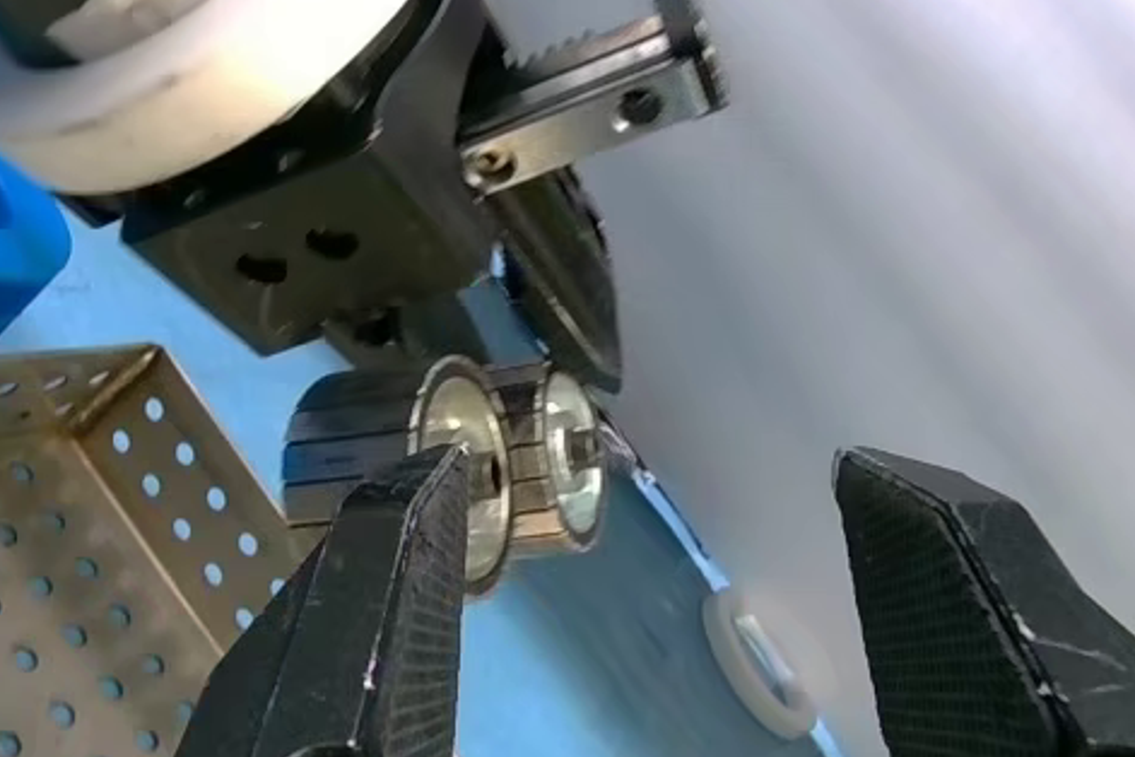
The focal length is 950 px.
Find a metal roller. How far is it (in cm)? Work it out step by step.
Pixel: (560, 485)
Endpoints: (540, 365), (564, 549)
Span in the image = √((564 - 540)² + (549 - 365)²) = 186 px
Physical span ≈ 3.0 cm
Distance from the camera = focal length × physical span / span in the image = 950 × 3.0 / 186 = 15.3 cm
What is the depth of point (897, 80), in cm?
49.7
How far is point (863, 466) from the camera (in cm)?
9.8
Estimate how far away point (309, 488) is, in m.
0.126
